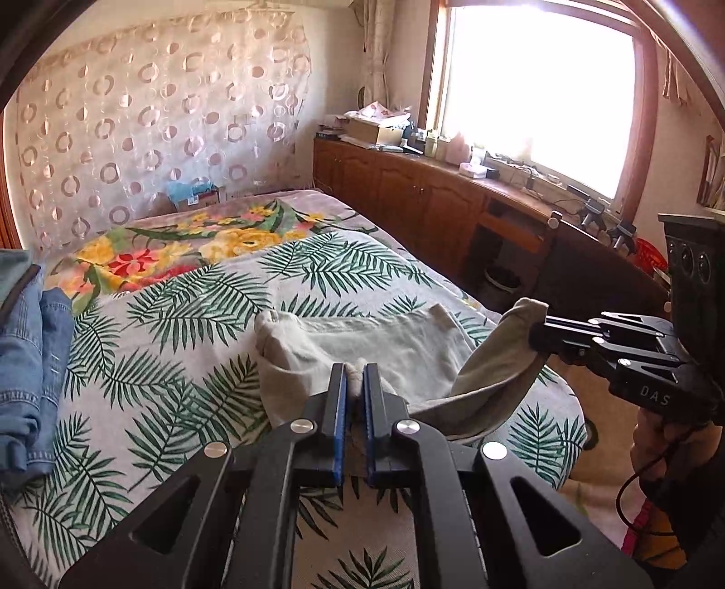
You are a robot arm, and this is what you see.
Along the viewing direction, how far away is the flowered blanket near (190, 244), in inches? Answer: roughly 36.3 in
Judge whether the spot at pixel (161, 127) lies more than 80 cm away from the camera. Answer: yes
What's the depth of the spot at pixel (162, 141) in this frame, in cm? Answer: roughly 125.5 cm
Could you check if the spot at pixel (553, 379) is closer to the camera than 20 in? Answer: yes
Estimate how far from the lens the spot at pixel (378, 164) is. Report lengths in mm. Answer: roughly 1547 mm
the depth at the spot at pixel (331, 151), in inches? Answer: roughly 72.4 in
